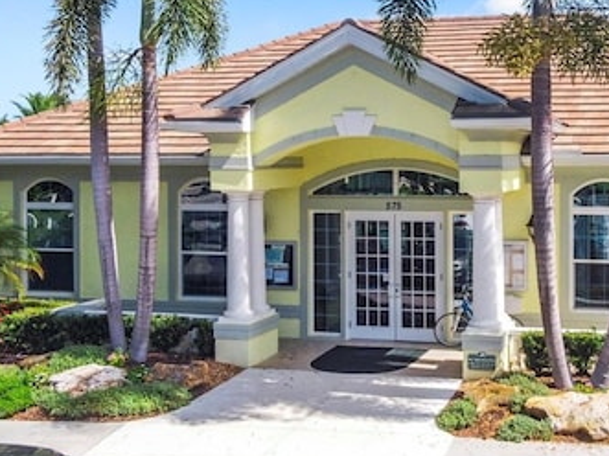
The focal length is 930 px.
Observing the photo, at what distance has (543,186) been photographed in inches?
488

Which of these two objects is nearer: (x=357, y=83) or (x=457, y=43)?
(x=357, y=83)

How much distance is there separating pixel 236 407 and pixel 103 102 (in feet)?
16.6

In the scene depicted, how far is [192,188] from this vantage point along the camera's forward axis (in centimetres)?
1852

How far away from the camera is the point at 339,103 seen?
1479 centimetres

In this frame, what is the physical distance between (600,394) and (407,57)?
17.8 feet

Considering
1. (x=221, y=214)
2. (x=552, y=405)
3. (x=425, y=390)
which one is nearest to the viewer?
(x=552, y=405)

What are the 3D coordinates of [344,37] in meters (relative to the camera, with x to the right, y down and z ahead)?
(0.63, -2.97, 14.48)

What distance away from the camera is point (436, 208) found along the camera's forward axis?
16.8 meters

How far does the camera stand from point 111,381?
14.1 meters

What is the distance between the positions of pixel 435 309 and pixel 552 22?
22.1 feet

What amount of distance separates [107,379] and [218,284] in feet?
15.0

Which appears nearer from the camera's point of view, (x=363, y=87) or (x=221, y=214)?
(x=363, y=87)

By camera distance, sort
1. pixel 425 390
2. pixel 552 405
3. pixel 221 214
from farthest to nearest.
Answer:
pixel 221 214
pixel 425 390
pixel 552 405

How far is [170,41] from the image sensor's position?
13.2 m

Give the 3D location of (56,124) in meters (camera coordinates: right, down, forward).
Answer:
(-5.16, -2.18, 20.03)

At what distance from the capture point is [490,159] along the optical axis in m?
13.8

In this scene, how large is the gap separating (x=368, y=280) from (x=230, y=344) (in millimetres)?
3141

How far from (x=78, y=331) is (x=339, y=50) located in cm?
708

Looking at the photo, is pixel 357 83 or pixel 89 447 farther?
pixel 357 83

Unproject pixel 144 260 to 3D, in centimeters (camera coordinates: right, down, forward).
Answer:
(-250, 50, 1500)

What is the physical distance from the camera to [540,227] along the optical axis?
41.0ft

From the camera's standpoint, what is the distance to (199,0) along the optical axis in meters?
13.5
